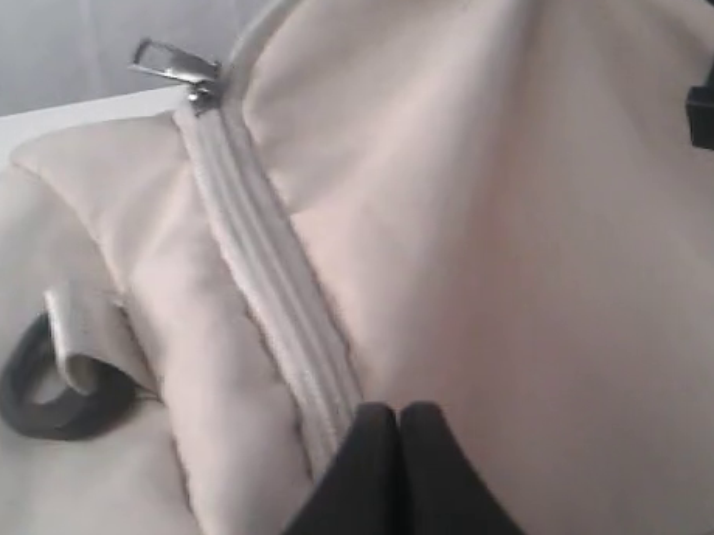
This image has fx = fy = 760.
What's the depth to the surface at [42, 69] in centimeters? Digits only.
61.0
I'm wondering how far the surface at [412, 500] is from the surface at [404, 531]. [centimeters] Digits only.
0.8
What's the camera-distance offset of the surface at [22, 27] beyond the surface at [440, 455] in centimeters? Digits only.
48.4
